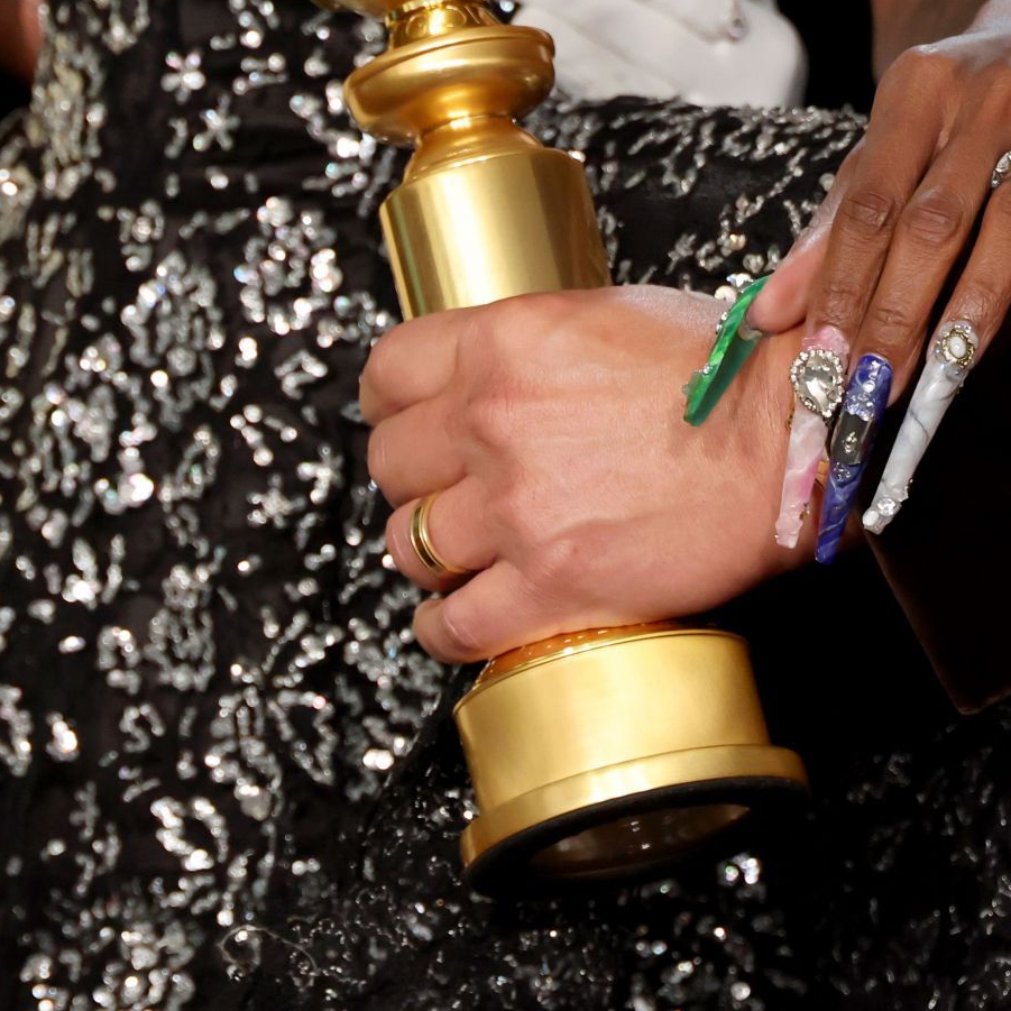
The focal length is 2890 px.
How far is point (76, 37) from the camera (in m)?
0.957
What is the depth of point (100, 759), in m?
0.848
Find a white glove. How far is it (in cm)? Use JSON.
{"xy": [659, 16], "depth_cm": 95.4}
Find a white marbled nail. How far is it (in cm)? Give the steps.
Pixel: (924, 419)
Edges: (872, 531), (966, 324)
Size in the image = sqrt((966 - 872)**2 + (531 - 324)**2) = 227 px
Physical size ~ 5.4 cm
Distance = focal length * physical size / size in the image = 2890 * 5.4 / 227 = 68.7 cm
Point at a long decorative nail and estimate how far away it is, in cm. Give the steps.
Pixel: (809, 425)
Edges: (788, 547), (828, 329)
Size in the image = sqrt((828 - 788)**2 + (547 - 329)**2) = 222 px
Physical size ~ 5.3 cm
Distance = focal length * physical size / size in the image = 2890 * 5.3 / 222 = 69.0 cm
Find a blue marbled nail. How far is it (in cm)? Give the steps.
Pixel: (852, 447)
Edges: (823, 561), (874, 355)
Size in the image = sqrt((874 - 823)**2 + (561 - 355)**2) = 212 px
Physical size ~ 5.1 cm
Distance = focal length * physical size / size in the image = 2890 * 5.1 / 212 = 69.5 cm
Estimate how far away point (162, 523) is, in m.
0.873
